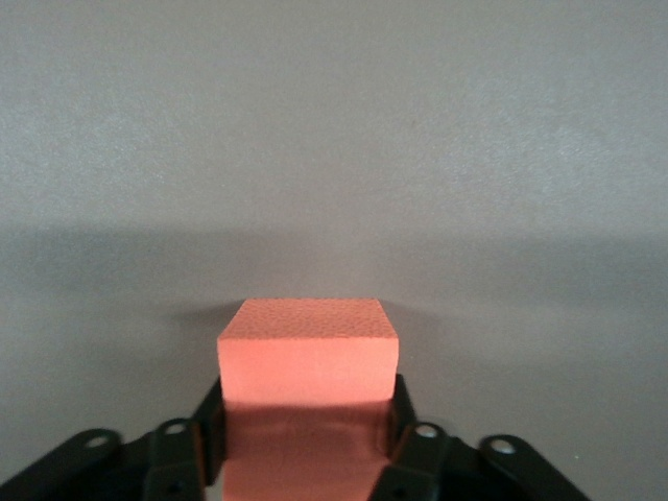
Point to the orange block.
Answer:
[310,354]

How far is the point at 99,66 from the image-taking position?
0.170 m

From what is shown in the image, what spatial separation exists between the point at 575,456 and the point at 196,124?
0.236m

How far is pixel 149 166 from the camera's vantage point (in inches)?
6.93

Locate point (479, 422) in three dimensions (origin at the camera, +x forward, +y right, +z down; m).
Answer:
(0.192, 0.068, 0.080)

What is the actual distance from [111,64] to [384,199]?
5.14 inches

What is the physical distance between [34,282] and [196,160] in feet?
0.304

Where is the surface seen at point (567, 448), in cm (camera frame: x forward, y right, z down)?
(19.5, 11.2, 9.4)

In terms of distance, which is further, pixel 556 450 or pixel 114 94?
pixel 556 450

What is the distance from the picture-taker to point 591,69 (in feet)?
0.571

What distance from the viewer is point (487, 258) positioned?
0.183 m

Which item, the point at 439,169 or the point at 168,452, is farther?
the point at 439,169

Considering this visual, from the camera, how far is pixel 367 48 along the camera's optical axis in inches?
6.75

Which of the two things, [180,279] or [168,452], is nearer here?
[168,452]

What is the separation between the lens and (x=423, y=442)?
0.359 feet

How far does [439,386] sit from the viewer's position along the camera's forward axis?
0.190m

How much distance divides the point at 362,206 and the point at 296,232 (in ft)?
0.103

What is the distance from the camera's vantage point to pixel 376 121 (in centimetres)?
17.5
